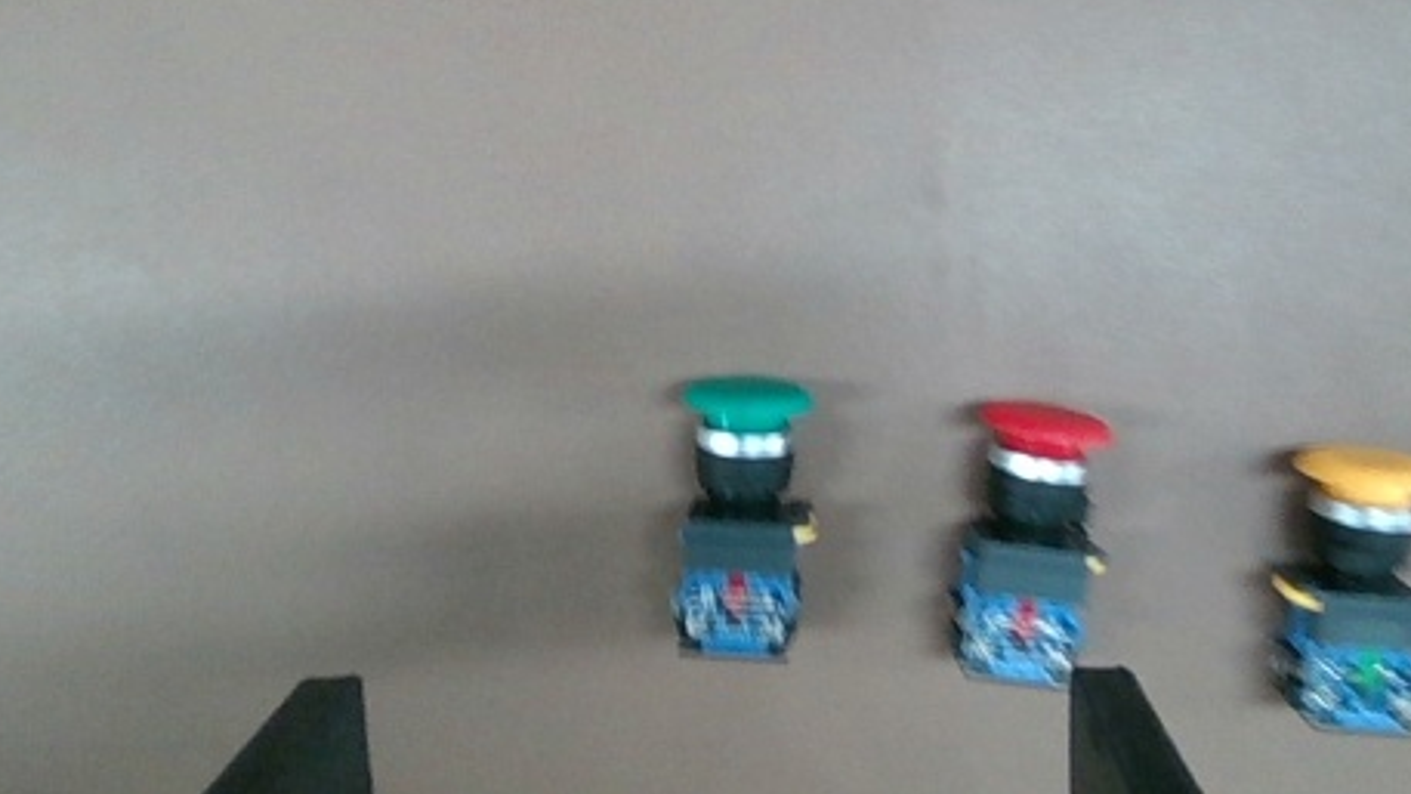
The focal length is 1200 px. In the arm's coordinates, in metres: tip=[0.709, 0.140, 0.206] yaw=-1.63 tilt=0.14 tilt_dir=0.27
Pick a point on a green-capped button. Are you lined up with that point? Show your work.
Green-capped button: pixel (739, 406)
Where the gripper would land: (783, 477)
Gap right in the image ~ -0.012 m
Gap up in the image ~ 0.021 m
Image right, in the arm's axes = (cos(yaw), sin(yaw)) = (cos(-1.63), sin(-1.63)) = (-0.059, -0.998)
Image up, in the arm's axes = (-sin(yaw), cos(yaw)) = (0.998, -0.059)
Move = gap right * image right + gap up * image up = -0.012 * (-0.059, -0.998) + 0.021 * (0.998, -0.059) = (0.022, 0.011) m
Target = tip + move = (0.709, 0.140) + (0.022, 0.011) = (0.731, 0.151) m
Length of the move = sqrt(0.022**2 + 0.011**2) = 0.025 m
Lined up (within 0.02 m)? 0.025 >= 0.02, so no
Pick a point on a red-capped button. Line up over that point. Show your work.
Red-capped button: pixel (1042, 430)
Where the gripper would land: (783, 477)
Gap right in the image ~ 0.073 m
Gap up in the image ~ 0.013 m
Image right, in the arm's axes = (cos(yaw), sin(yaw)) = (cos(-1.63), sin(-1.63)) = (-0.059, -0.998)
Image up, in the arm's axes = (-sin(yaw), cos(yaw)) = (0.998, -0.059)
Move = gap right * image right + gap up * image up = 0.073 * (-0.059, -0.998) + 0.013 * (0.998, -0.059) = (0.009, -0.074) m
Target = tip + move = (0.709, 0.140) + (0.009, -0.074) = (0.718, 0.066) m
Length of the move = sqrt(0.009**2 + (-0.074)**2) = 0.075 m
Lined up to begin with (within 0.02 m)? 0.075 >= 0.02, so no
